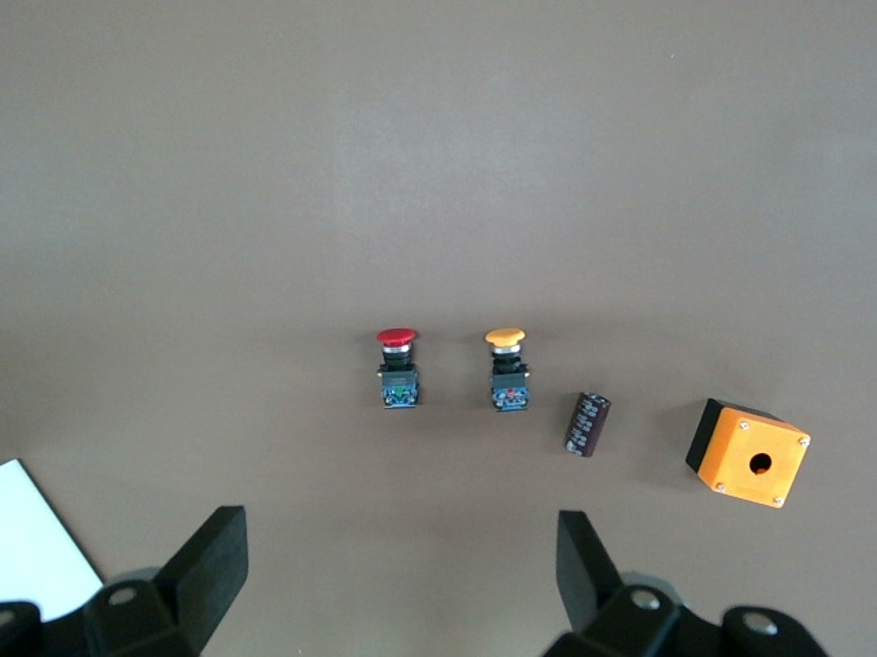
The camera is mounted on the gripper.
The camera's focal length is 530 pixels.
Tell me how much farther the gripper must advance to line up with the red-capped button at (393, 336). Give it in millimeters. A rough figure will do.
Looking down the gripper's axis, the fingertips are behind the red-capped button at (393, 336) by 371 mm.
From the wrist cam's point of view, where is the yellow button at (500, 338) relative to the gripper's aim, horizontally and vertically in millimeters? A rough figure will do.
Centering the claw on the yellow button at (500, 338) means moving it 72 mm to the right and 10 mm up.
Figure out whether the red-capped button at (393, 336) lies left or right of the hand.
Relative to my fingers, the red-capped button at (393, 336) is on my left.
